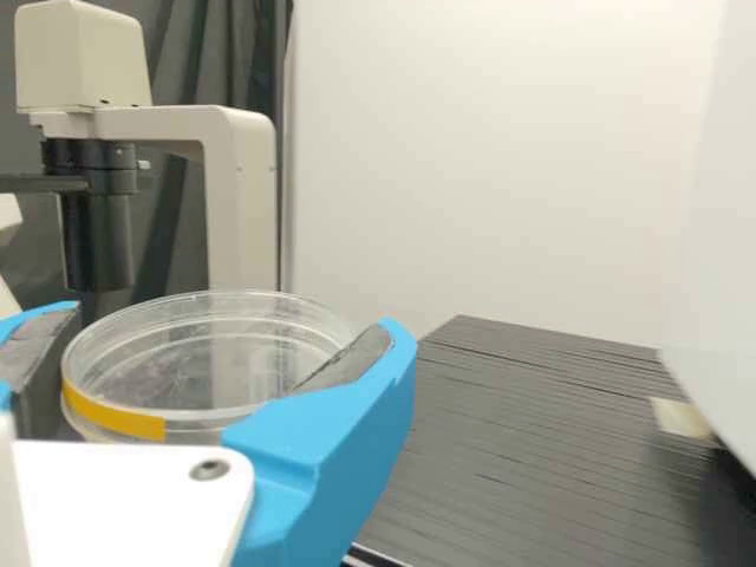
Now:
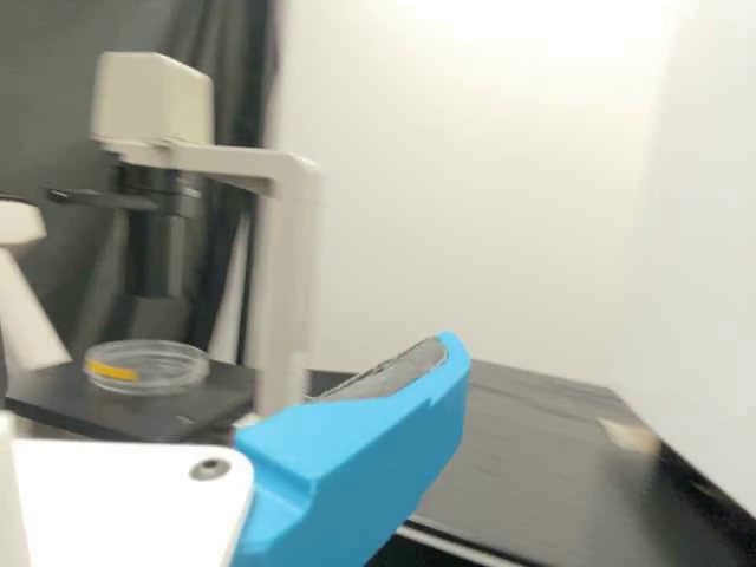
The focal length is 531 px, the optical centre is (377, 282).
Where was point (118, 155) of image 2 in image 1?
[41, 128]
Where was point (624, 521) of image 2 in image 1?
[662, 545]
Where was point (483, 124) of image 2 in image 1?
[518, 53]
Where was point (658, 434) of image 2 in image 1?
[715, 422]
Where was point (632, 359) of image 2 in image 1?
[686, 326]
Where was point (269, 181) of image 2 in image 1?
[201, 144]
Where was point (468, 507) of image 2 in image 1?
[459, 532]
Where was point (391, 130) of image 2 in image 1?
[416, 71]
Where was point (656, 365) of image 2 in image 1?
[713, 337]
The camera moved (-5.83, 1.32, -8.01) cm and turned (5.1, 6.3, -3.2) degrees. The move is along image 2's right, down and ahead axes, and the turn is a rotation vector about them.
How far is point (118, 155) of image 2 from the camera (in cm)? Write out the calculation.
Match in image 1: (41, 128)
Lens distortion: small
With the camera's turn undone = (41, 128) rotated by (-5.1, -6.3, 3.2) degrees = (-29, 147)
Disparity in x = -29 − 118 = -147 px
Pixels from centre = -29 − 377 = -406 px
Depth = (focal length × move right − pixels from centre × move ahead) ÷ disparity = (531 × (-5.83) − (-406) × (-8.01)) ÷ (-147) = (-3095.73 − 3252.06) ÷ (-147) = -6347.79 ÷ (-147) = 43.2 cm
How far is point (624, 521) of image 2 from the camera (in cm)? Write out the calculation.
Match in image 1: (662, 545)
Lens distortion: small
With the camera's turn undone = (662, 545) rotated by (-5.1, -6.3, 3.2) degrees = (587, 606)
Disparity in y = 606 − 521 = 85 px
Pixels from centre = 606 − 282 = 324 px
Depth = (focal length × move down − pixels from centre × move ahead) ÷ disparity = (531 × 1.32 − 324 × (-8.01)) ÷ 85 = (700.92 − (-2595.24)) ÷ 85 = 3296.16 ÷ 85 = 38.8 cm
